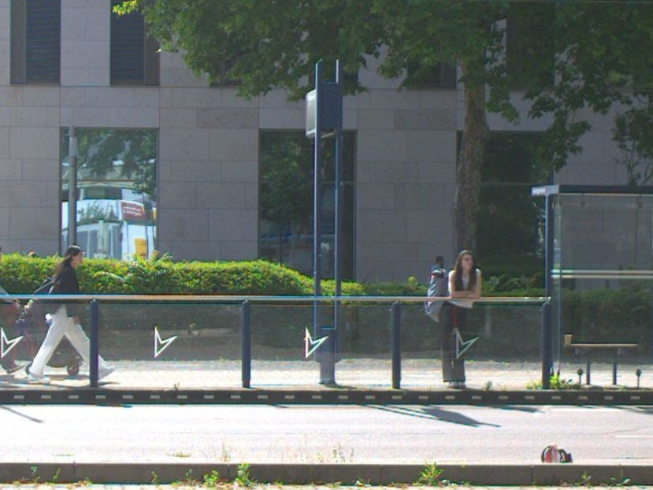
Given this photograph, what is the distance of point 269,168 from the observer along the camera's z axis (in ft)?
224

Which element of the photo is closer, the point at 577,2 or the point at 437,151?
the point at 577,2

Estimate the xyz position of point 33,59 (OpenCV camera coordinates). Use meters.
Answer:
(-7.36, -4.64, 67.66)

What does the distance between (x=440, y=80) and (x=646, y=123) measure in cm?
988

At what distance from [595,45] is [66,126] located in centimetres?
1554

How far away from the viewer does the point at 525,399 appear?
1248 inches

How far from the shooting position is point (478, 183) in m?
68.6

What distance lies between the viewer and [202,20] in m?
58.4

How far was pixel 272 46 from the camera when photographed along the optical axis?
58.5 m

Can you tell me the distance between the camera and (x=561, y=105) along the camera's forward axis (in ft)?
192

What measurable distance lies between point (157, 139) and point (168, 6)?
10878mm

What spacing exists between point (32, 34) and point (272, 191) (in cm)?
719

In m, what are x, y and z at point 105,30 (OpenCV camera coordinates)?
(-5.56, -5.37, 67.83)

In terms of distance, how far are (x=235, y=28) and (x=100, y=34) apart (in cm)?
1157

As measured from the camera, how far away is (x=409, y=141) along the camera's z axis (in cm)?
6849

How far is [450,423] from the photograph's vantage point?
2890 cm

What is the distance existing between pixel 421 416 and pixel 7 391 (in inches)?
190

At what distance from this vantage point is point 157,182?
68.1 m

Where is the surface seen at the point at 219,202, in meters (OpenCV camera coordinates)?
(-2.70, -1.07, 68.06)

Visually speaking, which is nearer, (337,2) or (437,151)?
(337,2)
